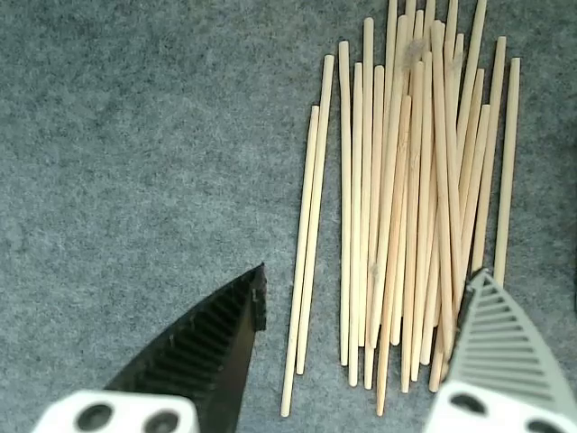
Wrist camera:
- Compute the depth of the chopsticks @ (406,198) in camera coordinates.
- Close to 0.238 m.
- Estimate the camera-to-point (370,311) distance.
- 0.248 m from the camera.
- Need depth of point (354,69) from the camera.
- The camera is 0.229 m from point (354,69).
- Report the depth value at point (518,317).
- That's 0.100 m.
